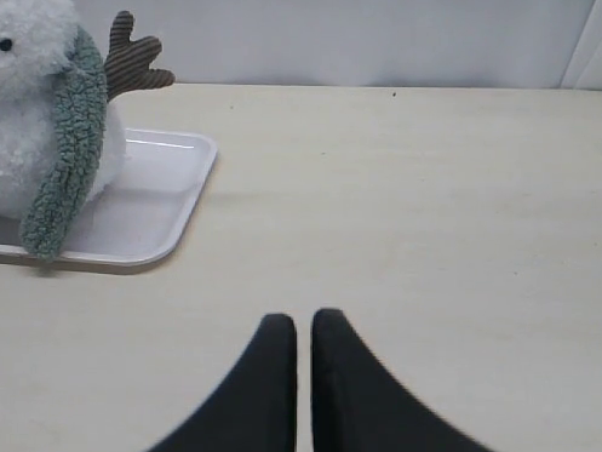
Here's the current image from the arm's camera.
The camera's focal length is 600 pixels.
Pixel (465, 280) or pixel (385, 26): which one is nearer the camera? pixel (465, 280)
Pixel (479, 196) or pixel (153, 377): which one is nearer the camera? pixel (153, 377)
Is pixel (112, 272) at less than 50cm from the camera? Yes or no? Yes.
